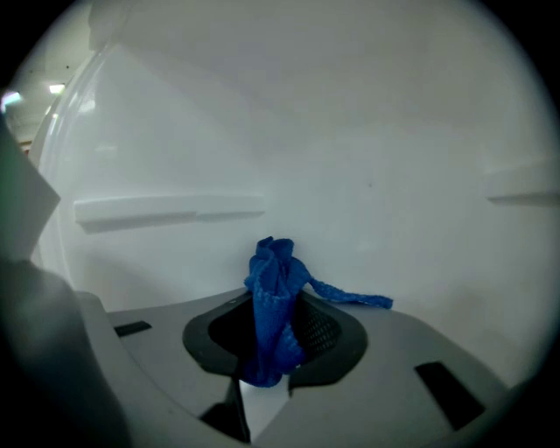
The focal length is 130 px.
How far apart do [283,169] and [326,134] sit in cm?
5.3

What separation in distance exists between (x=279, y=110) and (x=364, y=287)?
0.631 feet

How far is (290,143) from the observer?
11.8cm

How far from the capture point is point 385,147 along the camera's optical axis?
7.9cm

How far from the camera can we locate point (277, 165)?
0.13 metres

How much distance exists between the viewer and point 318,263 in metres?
0.12

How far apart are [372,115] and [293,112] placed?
7.2 centimetres

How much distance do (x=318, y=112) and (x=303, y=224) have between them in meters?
0.11

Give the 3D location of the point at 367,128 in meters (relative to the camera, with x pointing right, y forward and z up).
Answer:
(0.069, 0.082, 0.075)

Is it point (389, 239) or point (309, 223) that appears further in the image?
point (309, 223)

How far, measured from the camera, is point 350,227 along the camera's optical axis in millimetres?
105

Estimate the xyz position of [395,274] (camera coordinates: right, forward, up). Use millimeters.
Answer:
(96, 86, -44)

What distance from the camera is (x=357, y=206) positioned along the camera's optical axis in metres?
0.10

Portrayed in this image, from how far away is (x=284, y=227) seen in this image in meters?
0.14

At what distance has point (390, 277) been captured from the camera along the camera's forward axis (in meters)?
0.09

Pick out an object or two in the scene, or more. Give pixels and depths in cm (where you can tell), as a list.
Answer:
- blue cloth [271, 275]
- cabinet [350, 131]: 8.9 cm

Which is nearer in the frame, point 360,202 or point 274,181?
point 360,202
